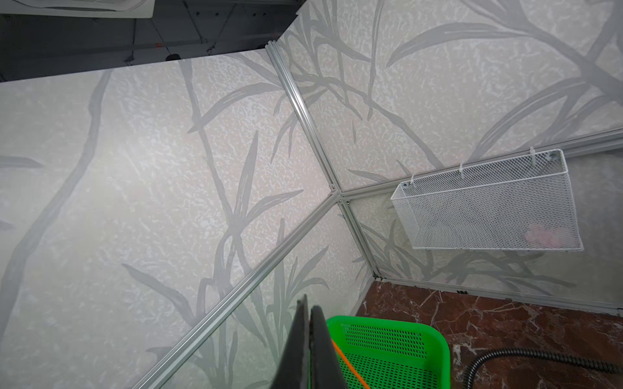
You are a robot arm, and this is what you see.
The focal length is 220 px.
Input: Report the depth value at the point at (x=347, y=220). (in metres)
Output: 0.917m.
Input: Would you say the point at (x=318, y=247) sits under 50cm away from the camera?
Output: No.
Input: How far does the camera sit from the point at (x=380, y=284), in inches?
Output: 34.8in.
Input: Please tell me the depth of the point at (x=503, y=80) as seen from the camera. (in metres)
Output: 0.473m.
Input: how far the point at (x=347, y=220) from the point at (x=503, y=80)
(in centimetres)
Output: 61.6cm.
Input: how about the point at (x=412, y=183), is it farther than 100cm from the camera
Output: No.
